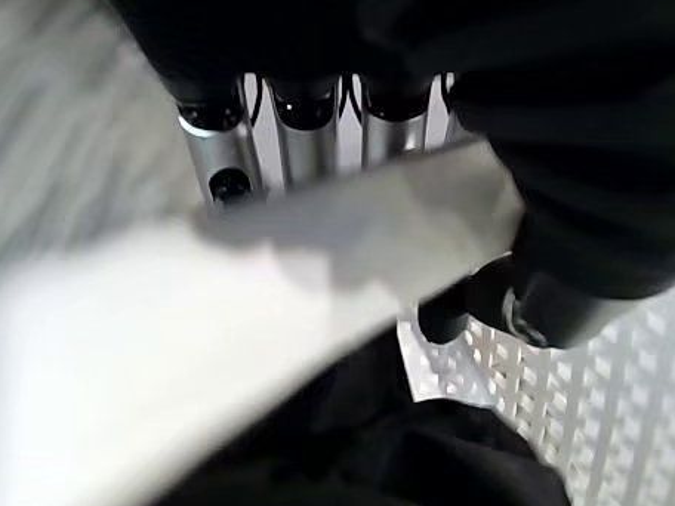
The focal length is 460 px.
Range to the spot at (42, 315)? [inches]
2.7 in

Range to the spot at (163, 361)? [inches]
2.9 in

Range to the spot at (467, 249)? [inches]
4.1 in

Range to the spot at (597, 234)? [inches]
3.0 in

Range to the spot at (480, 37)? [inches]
2.1 in

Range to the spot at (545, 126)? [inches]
2.4 in

